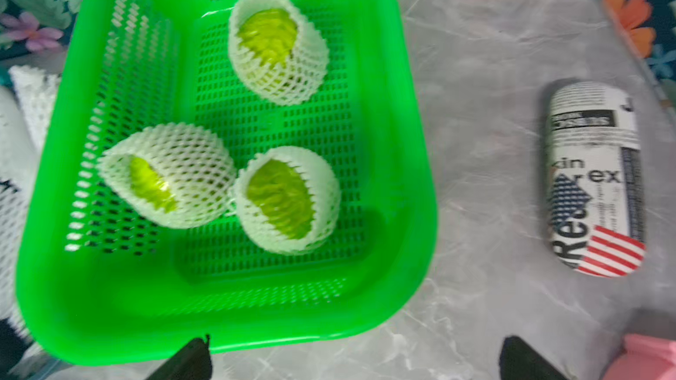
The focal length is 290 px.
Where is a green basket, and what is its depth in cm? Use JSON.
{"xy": [126, 286], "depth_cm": 22.4}
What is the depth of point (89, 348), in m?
0.173
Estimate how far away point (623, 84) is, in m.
0.293
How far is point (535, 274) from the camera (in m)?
0.247
